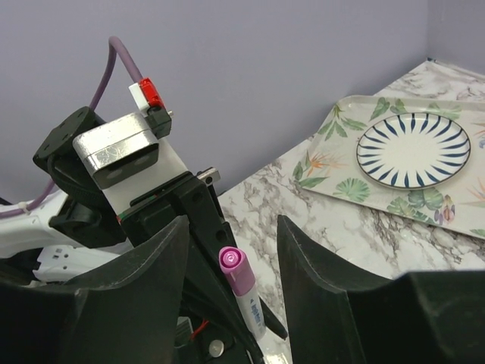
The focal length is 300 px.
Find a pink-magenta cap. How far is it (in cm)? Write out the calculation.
Position in the image: (236, 269)
Edge pixels: (225, 274), (249, 264)
Apparent span = √((249 - 225)² + (274 - 264)²) = 26 px
Physical span ≈ 1.2 cm
Distance from the camera = focal length · physical span / apparent span = 300 · 1.2 / 26 = 13.8 cm
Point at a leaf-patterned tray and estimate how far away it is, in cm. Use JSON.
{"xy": [452, 205], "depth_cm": 51.6}
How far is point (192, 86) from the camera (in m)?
0.618
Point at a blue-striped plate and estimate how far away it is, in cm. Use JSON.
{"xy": [417, 149], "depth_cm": 59.9}
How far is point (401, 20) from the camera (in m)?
0.702
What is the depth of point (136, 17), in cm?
50.6
